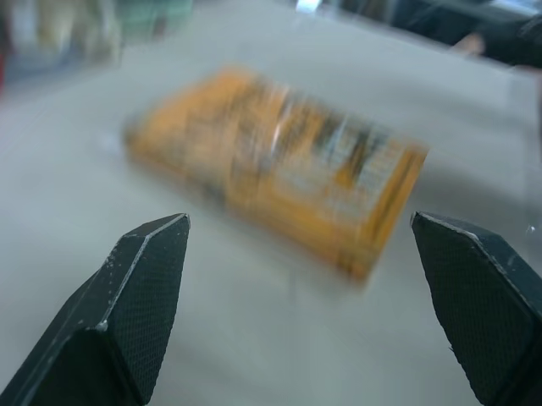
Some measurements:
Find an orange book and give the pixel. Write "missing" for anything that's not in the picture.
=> (279, 165)
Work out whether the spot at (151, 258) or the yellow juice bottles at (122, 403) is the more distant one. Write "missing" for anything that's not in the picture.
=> missing
